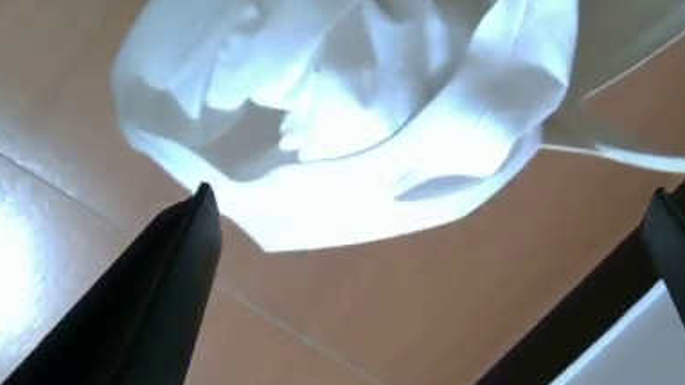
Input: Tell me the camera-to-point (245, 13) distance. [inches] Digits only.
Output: 10.1
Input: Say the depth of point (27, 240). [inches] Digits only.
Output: 24.7
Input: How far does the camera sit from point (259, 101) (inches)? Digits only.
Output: 10.7
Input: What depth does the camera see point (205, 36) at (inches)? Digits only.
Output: 10.1
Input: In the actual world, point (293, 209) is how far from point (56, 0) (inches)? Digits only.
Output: 15.1
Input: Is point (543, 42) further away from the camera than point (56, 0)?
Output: No
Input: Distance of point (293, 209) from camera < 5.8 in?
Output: No
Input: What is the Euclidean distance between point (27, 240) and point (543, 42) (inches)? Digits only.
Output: 21.9
